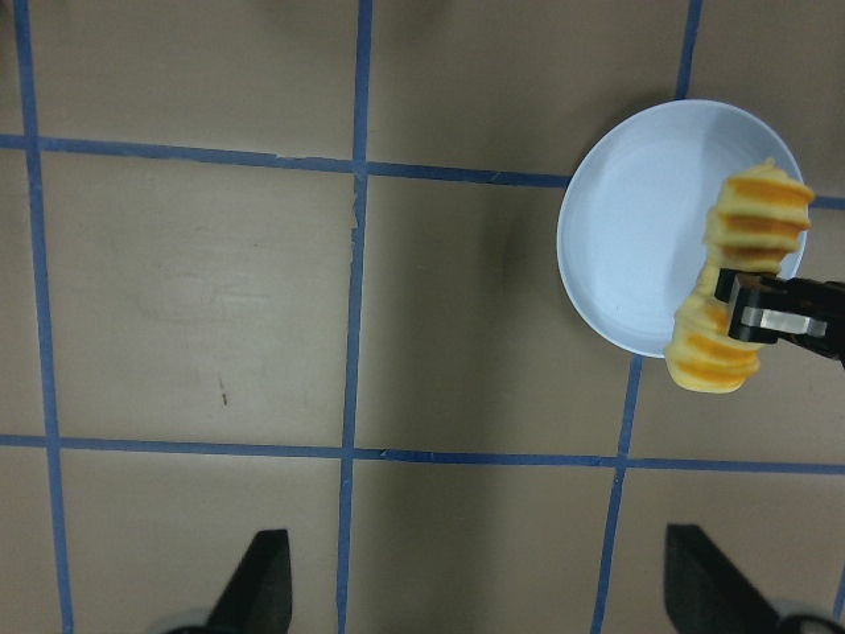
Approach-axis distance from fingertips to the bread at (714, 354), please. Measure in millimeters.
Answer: 201 mm
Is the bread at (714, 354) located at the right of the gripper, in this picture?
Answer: yes
